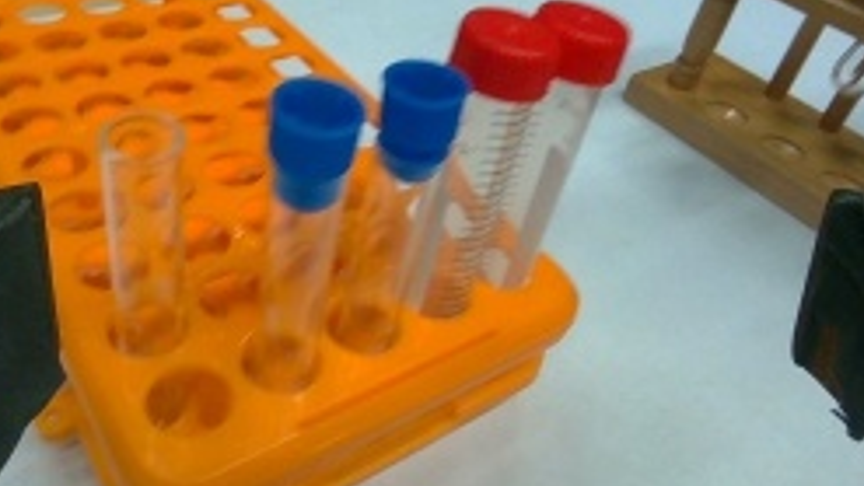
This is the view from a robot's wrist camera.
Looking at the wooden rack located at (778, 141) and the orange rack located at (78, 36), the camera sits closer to the orange rack.
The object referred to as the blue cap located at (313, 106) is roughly 1 in long.
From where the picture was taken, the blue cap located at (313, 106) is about 5 in away.
